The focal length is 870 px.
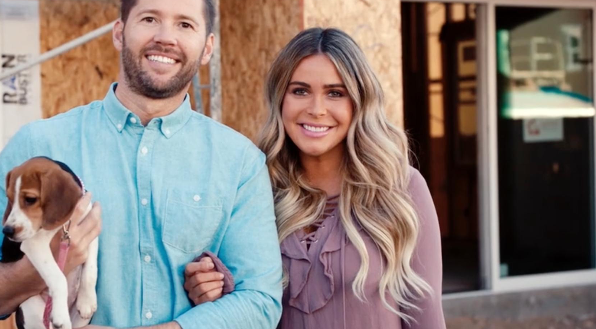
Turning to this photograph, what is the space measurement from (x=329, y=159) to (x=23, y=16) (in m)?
3.53

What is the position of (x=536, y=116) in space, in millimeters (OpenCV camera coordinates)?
(2451, -495, 9125)

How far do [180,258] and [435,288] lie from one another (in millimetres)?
833

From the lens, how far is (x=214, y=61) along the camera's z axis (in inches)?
186

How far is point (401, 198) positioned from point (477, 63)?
652 centimetres

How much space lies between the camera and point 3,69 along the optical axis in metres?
5.56

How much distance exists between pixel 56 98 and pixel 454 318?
459 centimetres

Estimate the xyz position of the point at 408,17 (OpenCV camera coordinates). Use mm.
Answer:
(1522, -2027, 12070)

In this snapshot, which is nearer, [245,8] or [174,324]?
[174,324]

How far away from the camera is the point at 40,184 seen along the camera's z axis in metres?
1.92

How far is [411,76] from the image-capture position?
497 inches

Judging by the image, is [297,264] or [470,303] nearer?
[297,264]

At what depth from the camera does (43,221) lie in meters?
1.92

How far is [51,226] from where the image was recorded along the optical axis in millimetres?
1930

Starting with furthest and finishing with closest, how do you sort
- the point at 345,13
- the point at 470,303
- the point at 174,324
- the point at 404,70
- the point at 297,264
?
1. the point at 404,70
2. the point at 470,303
3. the point at 345,13
4. the point at 297,264
5. the point at 174,324

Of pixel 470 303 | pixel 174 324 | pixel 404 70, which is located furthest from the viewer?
pixel 404 70

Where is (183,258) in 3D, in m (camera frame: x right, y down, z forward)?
(-0.29, 0.24, 2.16)

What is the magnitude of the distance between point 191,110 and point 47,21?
362 centimetres

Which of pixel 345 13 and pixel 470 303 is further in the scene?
pixel 470 303

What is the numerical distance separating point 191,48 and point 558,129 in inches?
300

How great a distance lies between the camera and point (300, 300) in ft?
8.30

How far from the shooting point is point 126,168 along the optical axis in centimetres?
217

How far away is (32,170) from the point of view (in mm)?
1935
